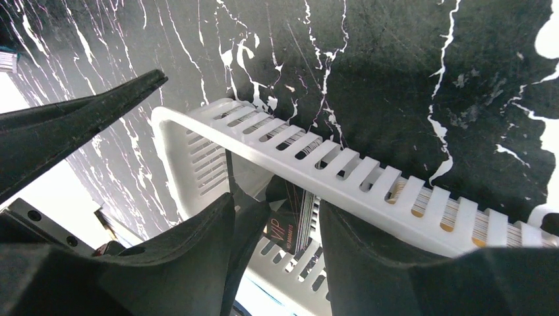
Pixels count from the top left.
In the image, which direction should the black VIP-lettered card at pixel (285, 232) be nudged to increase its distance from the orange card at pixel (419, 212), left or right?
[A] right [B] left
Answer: B
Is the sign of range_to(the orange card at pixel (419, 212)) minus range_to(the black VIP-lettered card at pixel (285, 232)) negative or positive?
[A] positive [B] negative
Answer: B
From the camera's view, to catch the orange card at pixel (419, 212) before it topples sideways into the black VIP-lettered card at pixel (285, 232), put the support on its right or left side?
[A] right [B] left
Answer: B
